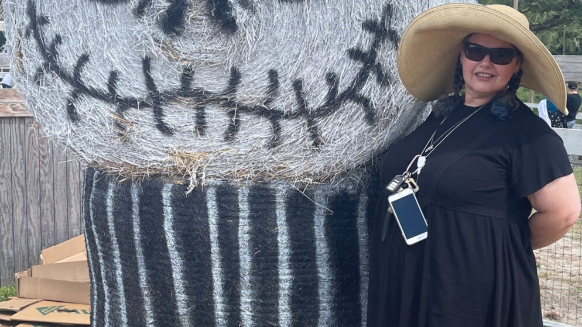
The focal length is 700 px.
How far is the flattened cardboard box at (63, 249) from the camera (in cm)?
503.9
